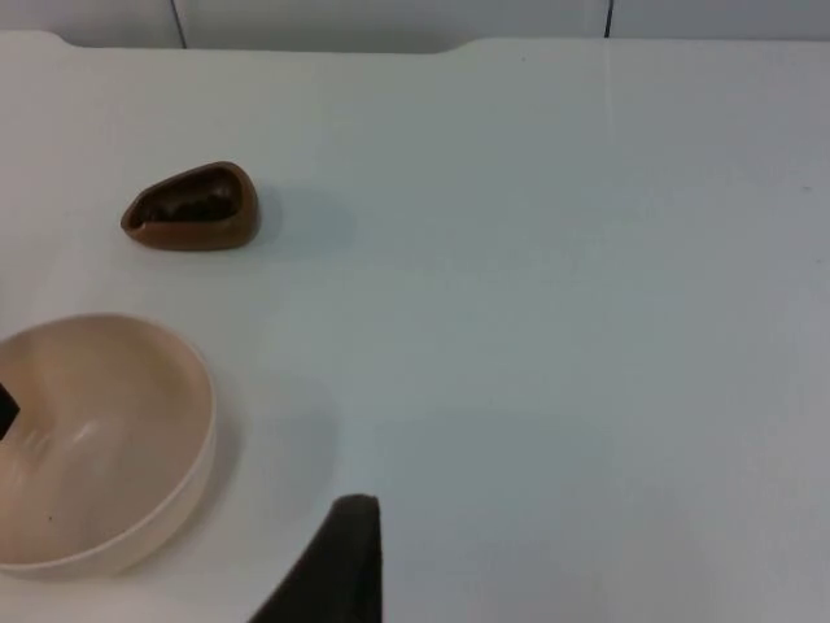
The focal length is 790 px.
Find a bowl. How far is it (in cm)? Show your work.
Location: (108, 444)
Opposite edges: (108, 316), (108, 573)
Apparent size = 573 - 316 = 257 px
Physical size: about 13.8 cm
Depth = focal length * physical size / apparent size = 790 * 13.8 / 257 = 42.4 cm
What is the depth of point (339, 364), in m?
0.49
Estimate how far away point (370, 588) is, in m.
0.10
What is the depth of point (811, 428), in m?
0.45
